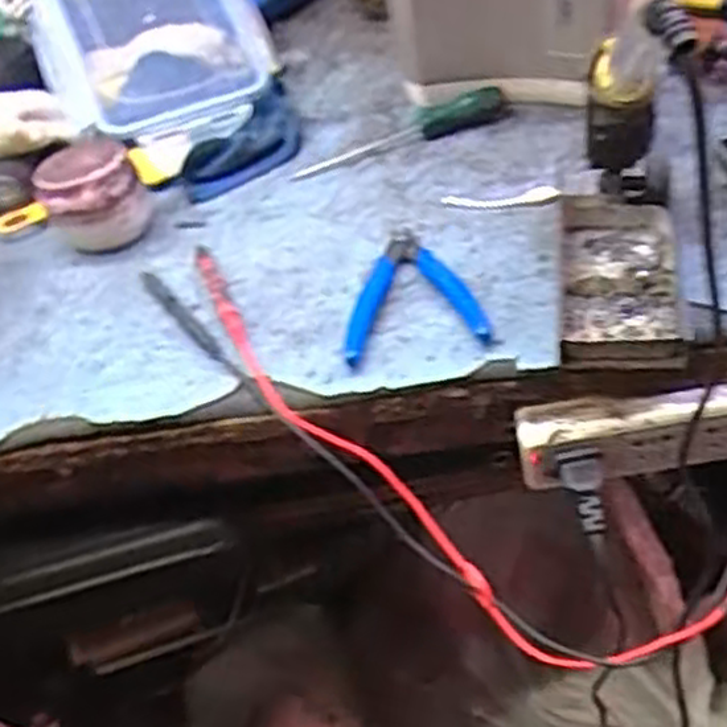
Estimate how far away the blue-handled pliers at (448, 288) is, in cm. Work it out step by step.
Opposite edges: (344, 335), (494, 335)
True span across the line of sight ≈ 8.7 cm
Span in the image = 494 − 344 = 150 px
Focal length ≈ 950 px
Depth = focal length × true span / span in the image = 950 × 8.7 / 150 = 55.1 cm
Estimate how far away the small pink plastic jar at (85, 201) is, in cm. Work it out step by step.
Opposite edges: (67, 146), (122, 248)
True span across the line of sight ≈ 7.4 cm
Span in the image = √((122 − 67)² + (248 − 146)²) = 116 px
Depth = focal length × true span / span in the image = 950 × 7.4 / 116 = 60.6 cm
